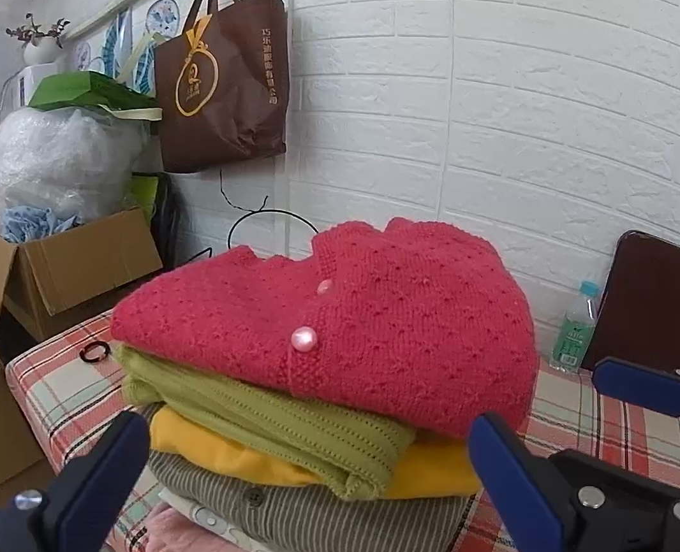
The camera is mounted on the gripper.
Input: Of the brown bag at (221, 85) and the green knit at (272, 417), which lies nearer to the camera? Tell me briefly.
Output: Should be the green knit.
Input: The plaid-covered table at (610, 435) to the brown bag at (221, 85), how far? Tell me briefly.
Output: roughly 0.806 m
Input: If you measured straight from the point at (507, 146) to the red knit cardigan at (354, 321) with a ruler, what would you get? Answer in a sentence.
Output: I'd say 0.488 m.
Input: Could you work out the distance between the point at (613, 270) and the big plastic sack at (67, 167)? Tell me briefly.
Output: About 0.977 m.
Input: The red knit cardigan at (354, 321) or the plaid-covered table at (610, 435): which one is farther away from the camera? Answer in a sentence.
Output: The plaid-covered table is further.
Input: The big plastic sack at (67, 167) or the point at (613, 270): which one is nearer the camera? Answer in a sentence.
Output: Pretty sure it's the point at (613, 270).
